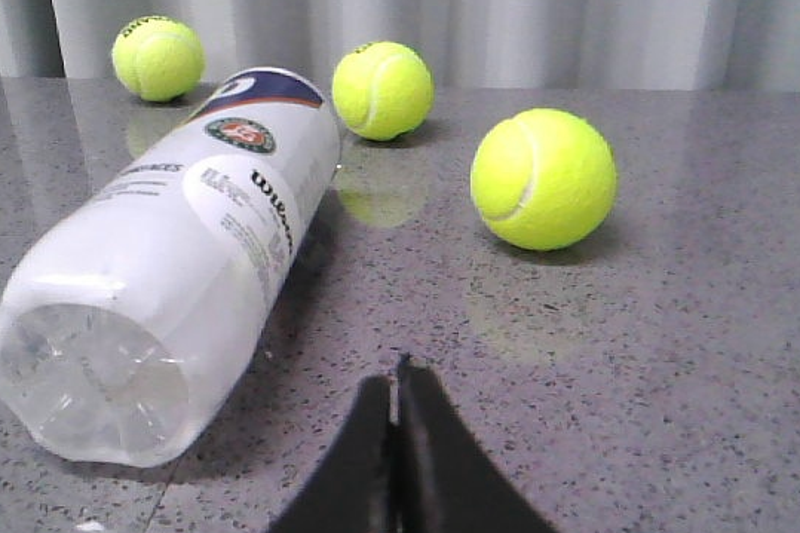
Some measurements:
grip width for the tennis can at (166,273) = 68mm
